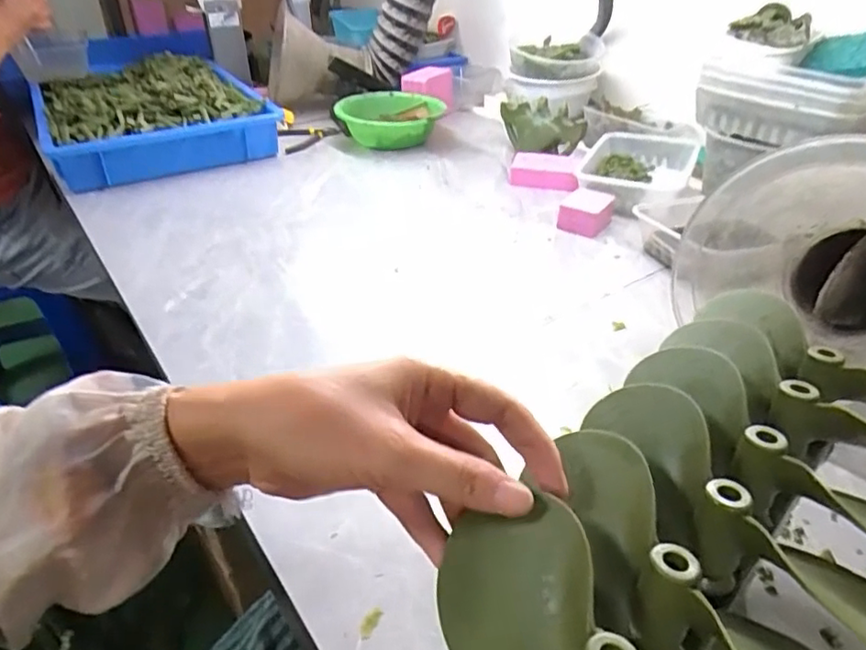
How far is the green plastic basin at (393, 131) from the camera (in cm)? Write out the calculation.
Endpoints: (332, 110), (446, 110)
Actual size ≈ 21.5 cm
Size in the image = 446 - 332 = 114 px
Focal length ≈ 590 px
Depth = focal length × actual size / size in the image = 590 × 21.5 / 114 = 111.3 cm
